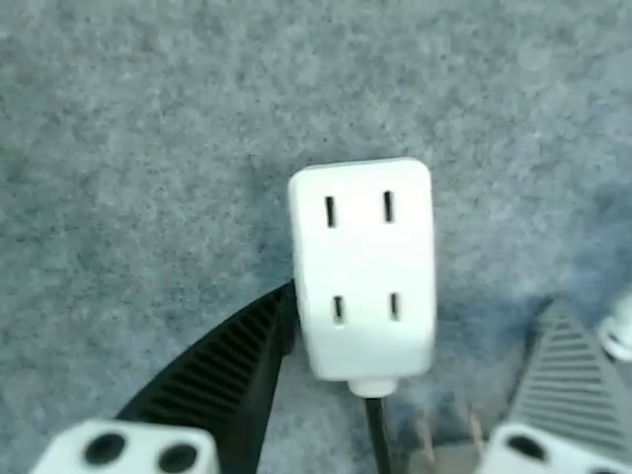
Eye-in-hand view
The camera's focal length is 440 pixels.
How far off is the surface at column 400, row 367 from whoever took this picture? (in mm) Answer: 112 millimetres
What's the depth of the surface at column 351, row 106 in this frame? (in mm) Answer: 126 millimetres
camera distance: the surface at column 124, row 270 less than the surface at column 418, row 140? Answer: No
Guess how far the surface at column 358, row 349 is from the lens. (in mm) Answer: 112 millimetres
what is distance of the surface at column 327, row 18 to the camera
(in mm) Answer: 123 millimetres
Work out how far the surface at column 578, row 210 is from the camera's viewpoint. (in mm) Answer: 122 millimetres
